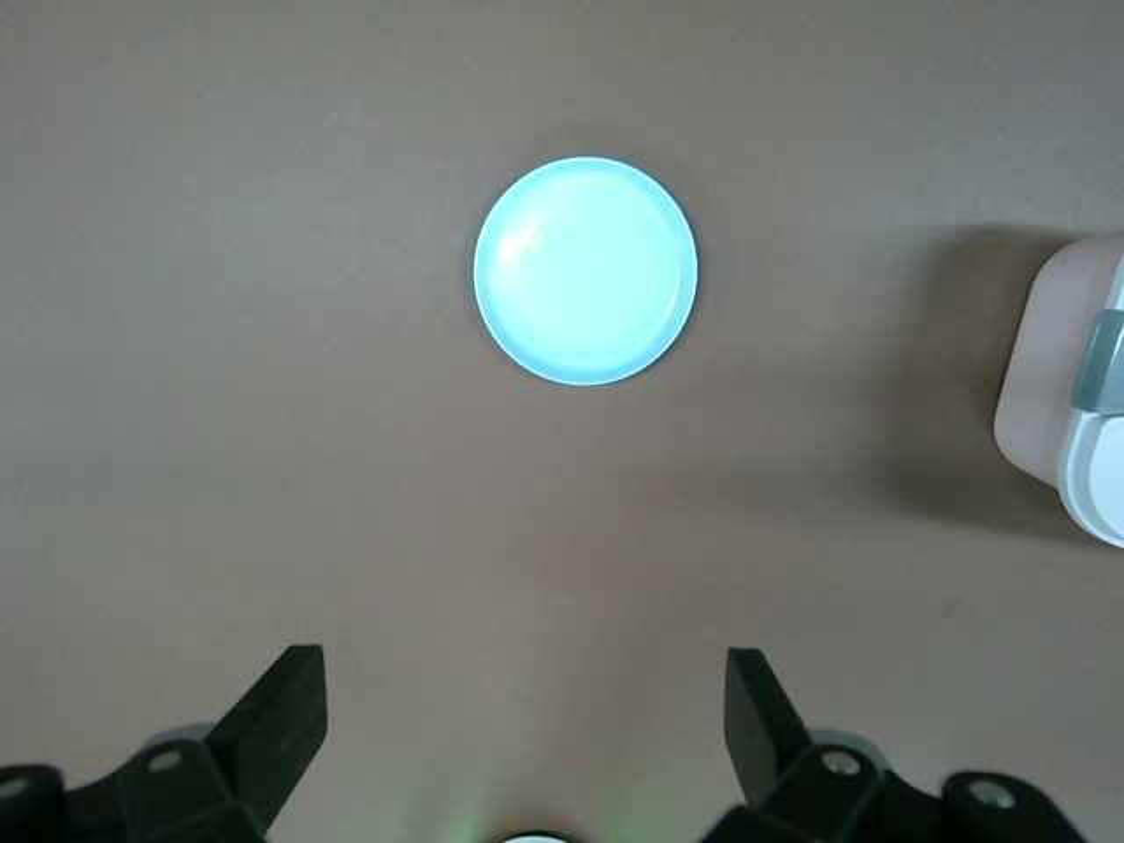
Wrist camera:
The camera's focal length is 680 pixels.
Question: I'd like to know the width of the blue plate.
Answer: about 18.4 cm

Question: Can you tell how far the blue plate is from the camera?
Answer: about 57.1 cm

